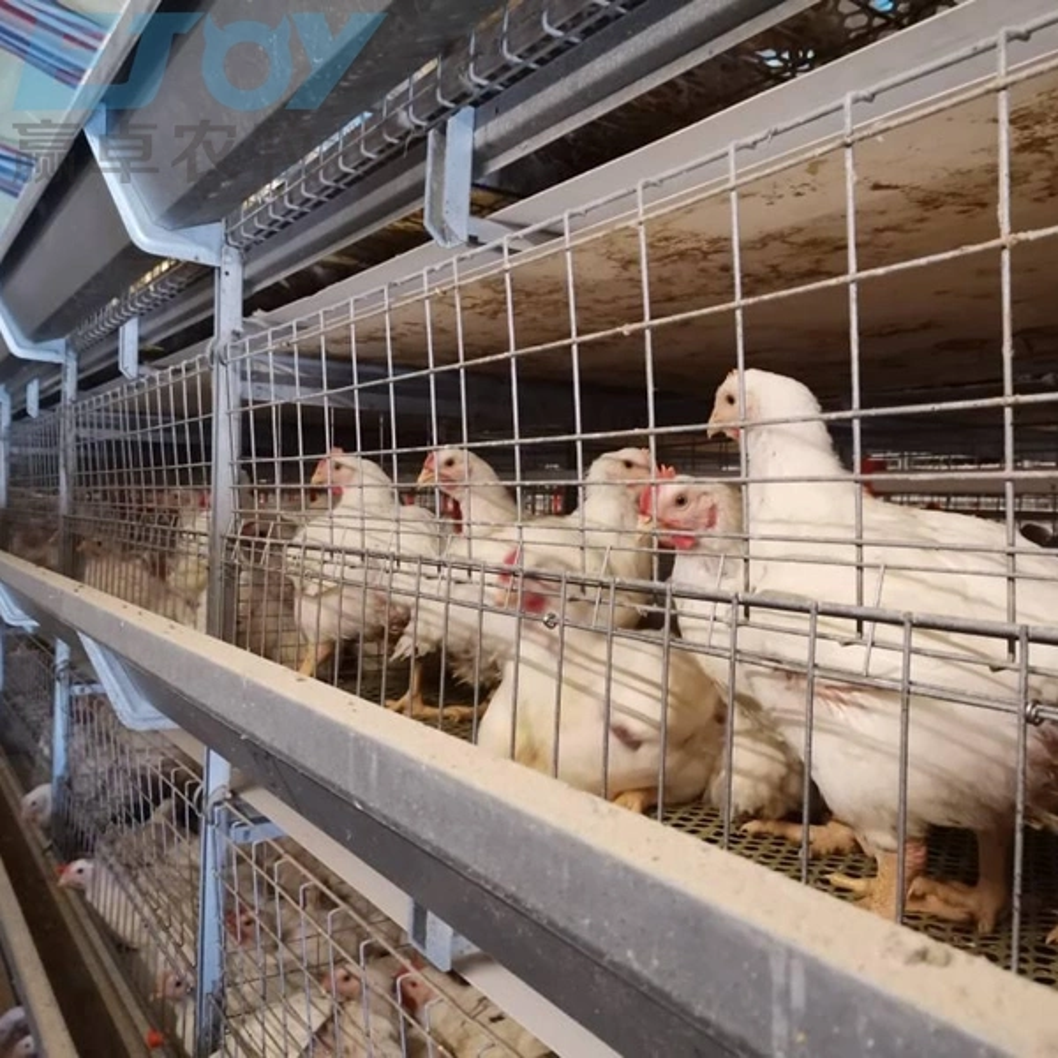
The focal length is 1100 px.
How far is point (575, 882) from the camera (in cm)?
52.6
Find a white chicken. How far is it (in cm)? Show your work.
Location: (707, 626)
Opposite edges: (676, 475), (789, 838)
Apparent size = √((789 - 676)² + (838 - 475)²) = 380 px
Actual size ≈ 28.3 cm
Distance = focal length × actual size / apparent size = 1100 × 28.3 / 380 = 81.9 cm
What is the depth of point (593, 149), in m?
0.79
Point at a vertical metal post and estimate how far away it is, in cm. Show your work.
Location: (224, 436)
Opposite edges: (221, 637), (231, 249)
Apparent size = √((231 - 221)² + (637 - 249)²) = 388 px
Actual size ≈ 36.4 cm
Distance = focal length × actual size / apparent size = 1100 × 36.4 / 388 = 103.2 cm
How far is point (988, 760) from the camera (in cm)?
61.1
